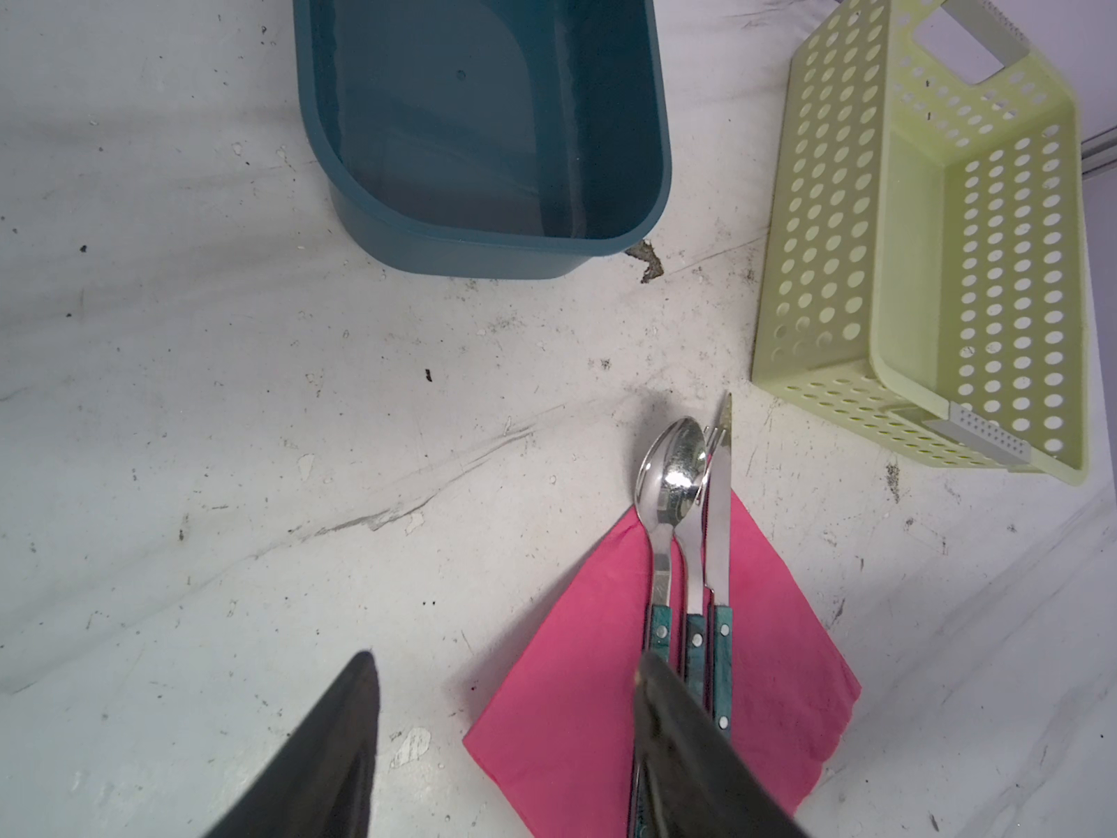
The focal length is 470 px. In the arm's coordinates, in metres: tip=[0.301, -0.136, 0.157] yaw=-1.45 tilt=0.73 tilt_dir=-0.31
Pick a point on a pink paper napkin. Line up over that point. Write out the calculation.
Pink paper napkin: at (549, 737)
Spot straight below the gripper: (404, 586)
Error right in the picture ≈ 0.071 m
Error up in the picture ≈ -0.070 m
Picture right, in the arm's axes = (cos(yaw), sin(yaw)) = (cos(-1.45), sin(-1.45)) = (0.121, -0.993)
Picture up, in the arm's axes = (-sin(yaw), cos(yaw)) = (0.993, 0.121)
Move = error right * picture right + error up * picture up = 0.071 * (0.121, -0.993) + (-0.070) * (0.993, 0.121) = (-0.061, -0.079) m
Target = tip + move = (0.301, -0.136) + (-0.061, -0.079) = (0.240, -0.215) m
Length of the move = sqrt((-0.061)^2 + (-0.079)^2) = 0.100 m
Lined up to begin with (within 0.02 m)? 0.100 >= 0.02, so no
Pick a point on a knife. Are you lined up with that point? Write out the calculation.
Knife: at (722, 434)
Spot straight below the gripper: (404, 586)
Error right in the picture ≈ 0.192 m
Error up in the picture ≈ 0.074 m
Picture right, in the arm's axes = (cos(yaw), sin(yaw)) = (cos(-1.45), sin(-1.45)) = (0.121, -0.993)
Picture up, in the arm's axes = (-sin(yaw), cos(yaw)) = (0.993, 0.121)
Move = error right * picture right + error up * picture up = 0.192 * (0.121, -0.993) + 0.074 * (0.993, 0.121) = (0.097, -0.182) m
Target = tip + move = (0.301, -0.136) + (0.097, -0.182) = (0.398, -0.318) m
Length of the move = sqrt(0.097^2 + (-0.182)^2) = 0.206 m
Lined up (within 0.02 m)? 0.206 >= 0.02, so no
